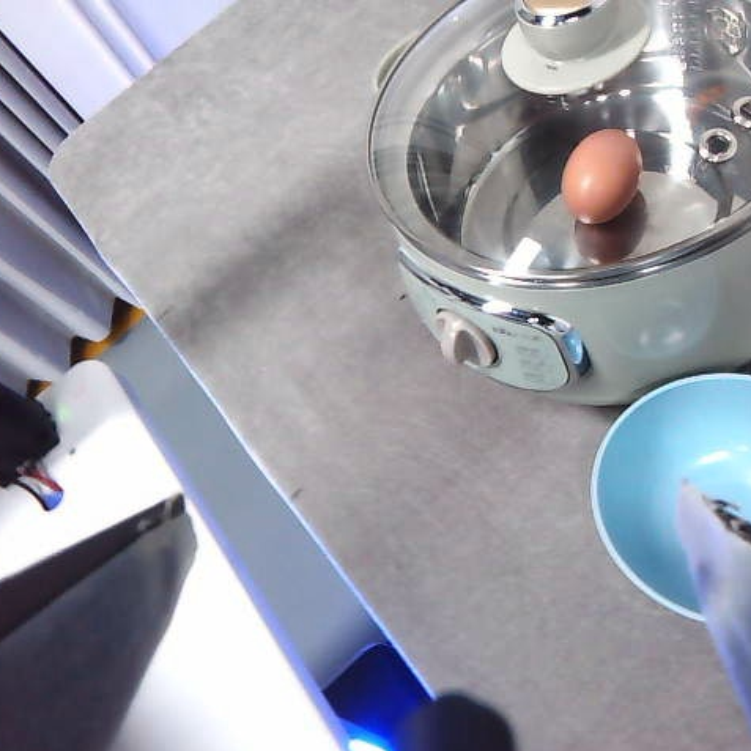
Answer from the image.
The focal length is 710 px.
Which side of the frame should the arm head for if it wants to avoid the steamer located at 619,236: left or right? Left
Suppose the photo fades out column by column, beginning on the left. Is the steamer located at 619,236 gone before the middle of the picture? No
